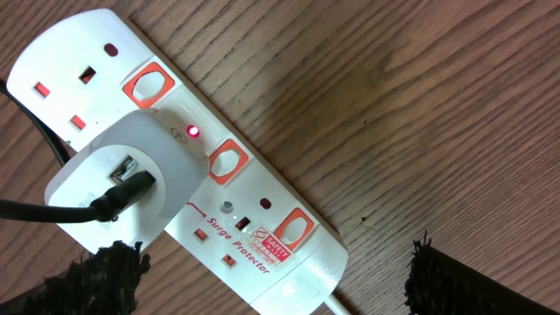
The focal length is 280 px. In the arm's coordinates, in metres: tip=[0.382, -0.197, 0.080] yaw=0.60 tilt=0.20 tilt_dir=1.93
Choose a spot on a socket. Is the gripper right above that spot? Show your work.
Socket: pixel (262, 222)
Going straight down, the gripper lands at: (272, 191)
Gap right in the image ~ -0.005 m
Gap up in the image ~ -0.017 m
Image right, in the arm's axes = (cos(yaw), sin(yaw)) = (cos(0.60), sin(0.60)) = (0.825, 0.565)
Image up, in the arm's axes = (-sin(yaw), cos(yaw)) = (-0.565, 0.825)
Move = gap right * image right + gap up * image up = -0.005 * (0.825, 0.565) + (-0.017) * (-0.565, 0.825) = (0.005, -0.017) m
Target = tip + move = (0.382, -0.197) + (0.005, -0.017) = (0.387, -0.214) m
Length of the move = sqrt(0.005**2 + (-0.017)**2) = 0.018 m
Lined up (within 0.02 m)? 0.018 < 0.02, so yes
